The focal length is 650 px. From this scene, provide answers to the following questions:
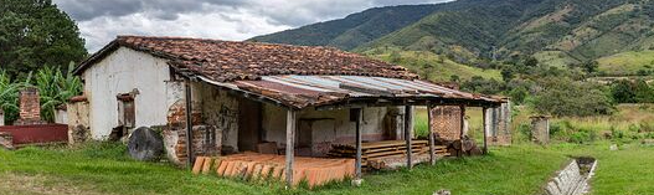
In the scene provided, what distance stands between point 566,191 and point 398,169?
12.8 feet

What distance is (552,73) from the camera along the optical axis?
61032mm

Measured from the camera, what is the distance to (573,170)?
17687 mm

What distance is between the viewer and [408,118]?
14.7m

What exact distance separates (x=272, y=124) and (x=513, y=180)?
221 inches

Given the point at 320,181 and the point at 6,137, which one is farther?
the point at 6,137

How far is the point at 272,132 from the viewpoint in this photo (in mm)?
15311

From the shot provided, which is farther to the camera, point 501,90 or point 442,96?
point 501,90

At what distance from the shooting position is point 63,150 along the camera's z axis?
51.3 feet

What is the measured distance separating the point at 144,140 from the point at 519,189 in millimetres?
7864

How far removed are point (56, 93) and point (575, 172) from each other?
55.9 ft

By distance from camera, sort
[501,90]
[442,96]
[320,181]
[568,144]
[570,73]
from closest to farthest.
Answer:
[320,181] < [442,96] < [568,144] < [501,90] < [570,73]

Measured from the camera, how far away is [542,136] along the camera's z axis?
1075 inches

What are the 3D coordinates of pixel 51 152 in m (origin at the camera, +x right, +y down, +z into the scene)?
(-6.43, 1.28, 15.28)

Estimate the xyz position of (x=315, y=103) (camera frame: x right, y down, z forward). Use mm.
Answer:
(-190, 106, 11074)

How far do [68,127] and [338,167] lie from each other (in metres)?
9.08

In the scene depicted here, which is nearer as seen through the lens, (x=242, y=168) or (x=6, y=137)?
(x=242, y=168)

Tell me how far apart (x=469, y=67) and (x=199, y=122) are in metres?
54.6

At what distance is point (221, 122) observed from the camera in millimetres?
14242

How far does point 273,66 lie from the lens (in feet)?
51.2

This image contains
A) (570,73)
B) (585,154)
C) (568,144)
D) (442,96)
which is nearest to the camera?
(442,96)

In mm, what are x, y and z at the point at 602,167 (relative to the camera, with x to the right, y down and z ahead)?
(7662, 1932, 17971)

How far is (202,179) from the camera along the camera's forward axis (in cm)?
1146
